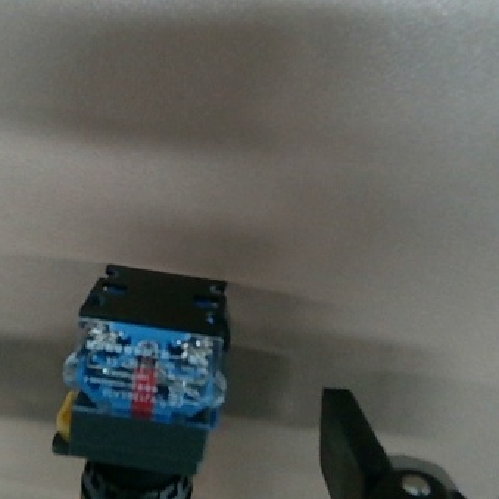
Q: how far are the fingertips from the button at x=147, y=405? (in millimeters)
39 millimeters
